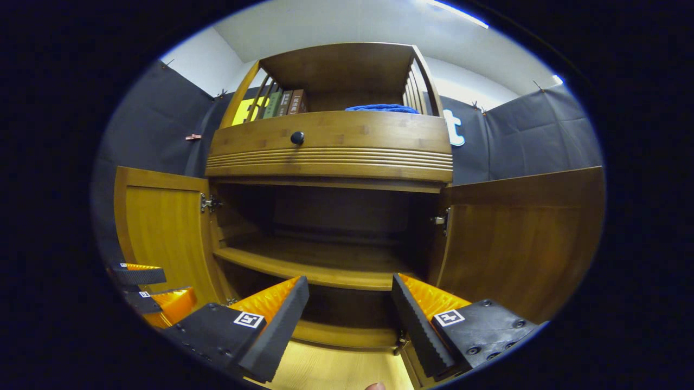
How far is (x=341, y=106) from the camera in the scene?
2.182 ft

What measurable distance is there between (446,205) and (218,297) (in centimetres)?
63.5

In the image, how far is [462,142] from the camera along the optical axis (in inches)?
31.11

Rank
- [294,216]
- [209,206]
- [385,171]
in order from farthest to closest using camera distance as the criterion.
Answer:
[294,216], [209,206], [385,171]

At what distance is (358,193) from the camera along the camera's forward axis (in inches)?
27.17

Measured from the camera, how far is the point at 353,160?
28.2 cm

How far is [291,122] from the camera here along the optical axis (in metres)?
0.302

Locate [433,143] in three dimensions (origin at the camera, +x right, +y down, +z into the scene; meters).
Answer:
(0.151, -0.112, 0.267)

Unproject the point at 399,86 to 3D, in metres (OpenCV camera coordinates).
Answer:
(0.226, -0.557, 0.585)

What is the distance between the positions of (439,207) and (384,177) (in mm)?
123

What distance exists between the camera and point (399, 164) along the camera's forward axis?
272 millimetres

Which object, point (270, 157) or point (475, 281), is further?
point (270, 157)

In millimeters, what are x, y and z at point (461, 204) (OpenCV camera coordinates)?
(168, 9, 218)

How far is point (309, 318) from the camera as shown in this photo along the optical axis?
0.493m

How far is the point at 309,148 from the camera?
292mm

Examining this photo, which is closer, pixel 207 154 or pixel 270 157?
pixel 270 157

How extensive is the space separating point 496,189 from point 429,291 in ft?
0.480

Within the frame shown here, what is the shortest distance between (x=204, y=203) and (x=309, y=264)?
0.320m

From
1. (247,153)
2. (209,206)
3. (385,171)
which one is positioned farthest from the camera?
(209,206)

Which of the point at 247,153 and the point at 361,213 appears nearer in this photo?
the point at 247,153

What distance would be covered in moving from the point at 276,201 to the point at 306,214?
14.9 cm

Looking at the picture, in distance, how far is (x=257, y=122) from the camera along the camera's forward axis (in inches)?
12.29

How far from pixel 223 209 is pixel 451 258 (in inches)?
21.85
